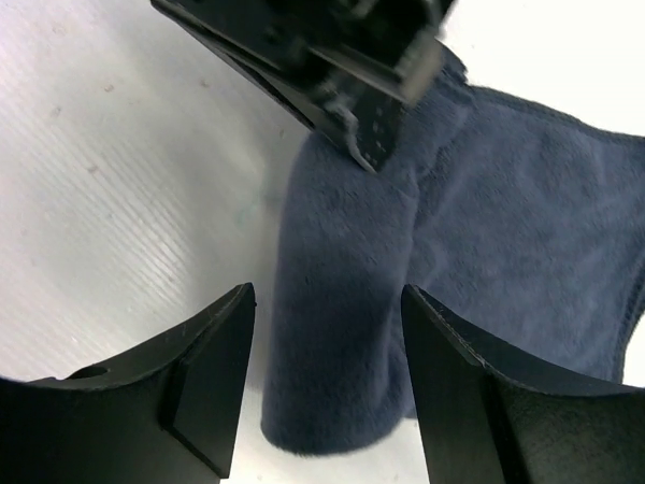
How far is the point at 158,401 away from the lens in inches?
2.69

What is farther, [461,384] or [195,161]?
[195,161]

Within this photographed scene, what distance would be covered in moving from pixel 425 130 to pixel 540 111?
0.062m

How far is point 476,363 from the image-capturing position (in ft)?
0.261

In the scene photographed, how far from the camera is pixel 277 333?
0.502 feet

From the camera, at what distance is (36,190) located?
16.8 cm

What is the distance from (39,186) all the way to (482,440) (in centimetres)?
17.8

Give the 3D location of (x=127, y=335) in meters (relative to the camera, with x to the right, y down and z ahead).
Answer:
(-0.085, 0.041, 0.185)

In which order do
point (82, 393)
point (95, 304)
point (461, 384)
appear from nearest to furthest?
point (82, 393) → point (461, 384) → point (95, 304)

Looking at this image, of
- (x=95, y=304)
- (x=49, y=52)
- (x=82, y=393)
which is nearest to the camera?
(x=82, y=393)

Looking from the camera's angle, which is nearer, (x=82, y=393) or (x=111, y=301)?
(x=82, y=393)

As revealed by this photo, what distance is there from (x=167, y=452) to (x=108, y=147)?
136mm

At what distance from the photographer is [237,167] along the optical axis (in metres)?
0.180

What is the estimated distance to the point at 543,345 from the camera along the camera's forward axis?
0.692ft

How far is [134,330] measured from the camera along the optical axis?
18.5cm

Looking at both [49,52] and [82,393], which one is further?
[49,52]

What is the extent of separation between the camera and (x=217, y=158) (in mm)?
178

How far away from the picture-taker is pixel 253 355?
0.647 feet

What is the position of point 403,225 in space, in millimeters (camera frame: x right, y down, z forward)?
(30, -6, 154)

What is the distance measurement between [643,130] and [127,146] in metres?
0.249

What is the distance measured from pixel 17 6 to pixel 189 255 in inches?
4.31

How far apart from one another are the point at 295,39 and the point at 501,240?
0.523ft

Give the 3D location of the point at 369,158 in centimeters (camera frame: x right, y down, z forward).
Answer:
(1.6, -2.8, 14.1)
